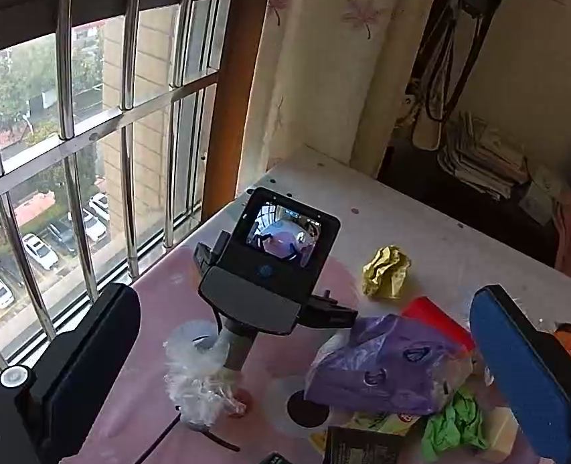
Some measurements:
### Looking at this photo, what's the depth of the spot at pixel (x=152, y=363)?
0.365 meters.

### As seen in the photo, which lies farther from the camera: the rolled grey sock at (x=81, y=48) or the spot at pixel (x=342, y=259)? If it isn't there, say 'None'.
None

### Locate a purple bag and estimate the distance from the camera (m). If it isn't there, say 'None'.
(x=381, y=368), 0.342 meters

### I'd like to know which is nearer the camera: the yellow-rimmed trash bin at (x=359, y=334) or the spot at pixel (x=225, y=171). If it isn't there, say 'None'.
None

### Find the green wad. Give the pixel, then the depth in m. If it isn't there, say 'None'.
(x=454, y=425), 0.347 meters

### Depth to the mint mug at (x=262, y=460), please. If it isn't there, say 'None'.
None

